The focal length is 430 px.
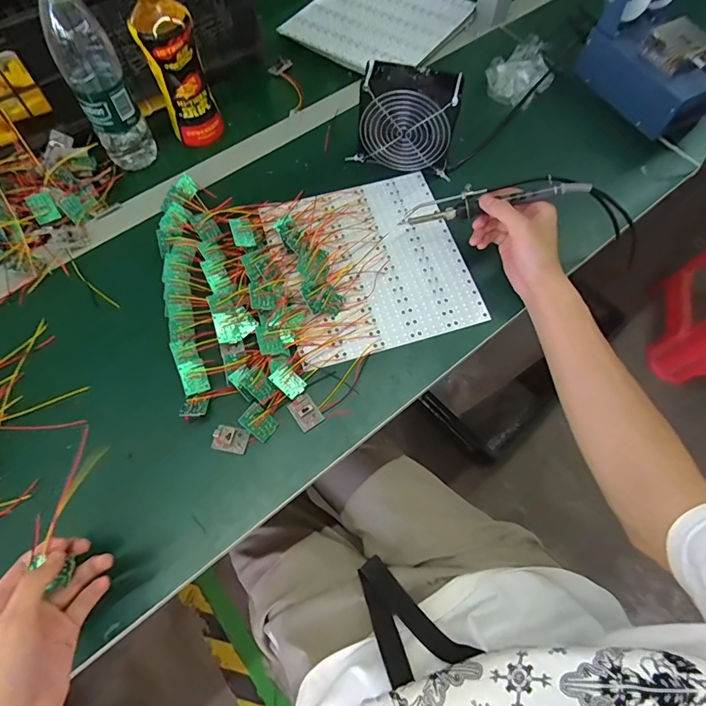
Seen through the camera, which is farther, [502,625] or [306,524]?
[306,524]

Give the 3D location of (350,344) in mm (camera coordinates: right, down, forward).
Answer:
(-3, -10, 498)

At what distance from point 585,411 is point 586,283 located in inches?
38.14

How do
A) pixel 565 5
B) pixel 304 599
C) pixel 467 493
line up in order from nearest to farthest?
pixel 304 599
pixel 565 5
pixel 467 493

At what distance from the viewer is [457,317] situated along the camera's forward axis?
20.30 inches

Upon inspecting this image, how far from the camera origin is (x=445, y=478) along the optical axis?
1.19 m

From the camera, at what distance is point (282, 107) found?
79.8 centimetres

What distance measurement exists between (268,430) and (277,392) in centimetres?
4.0

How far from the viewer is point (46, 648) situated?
13.05 inches

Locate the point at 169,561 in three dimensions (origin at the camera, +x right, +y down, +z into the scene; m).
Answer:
(-0.174, 0.198, 0.409)

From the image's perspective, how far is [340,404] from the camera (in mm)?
470

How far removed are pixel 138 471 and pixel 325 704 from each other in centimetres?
30.6

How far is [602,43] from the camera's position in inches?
24.65

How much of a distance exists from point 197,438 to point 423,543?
29.1 cm

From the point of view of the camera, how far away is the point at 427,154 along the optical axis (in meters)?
0.56

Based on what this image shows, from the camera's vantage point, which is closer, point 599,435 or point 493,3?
point 599,435

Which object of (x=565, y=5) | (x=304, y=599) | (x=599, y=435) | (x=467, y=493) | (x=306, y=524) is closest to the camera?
(x=599, y=435)

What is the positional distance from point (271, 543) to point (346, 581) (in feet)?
0.40

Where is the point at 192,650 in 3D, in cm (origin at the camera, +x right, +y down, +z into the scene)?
(-36.9, 68.6, 99.6)

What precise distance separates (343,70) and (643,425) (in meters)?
0.68

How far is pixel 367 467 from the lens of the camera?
59.6cm

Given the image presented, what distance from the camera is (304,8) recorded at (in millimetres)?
742
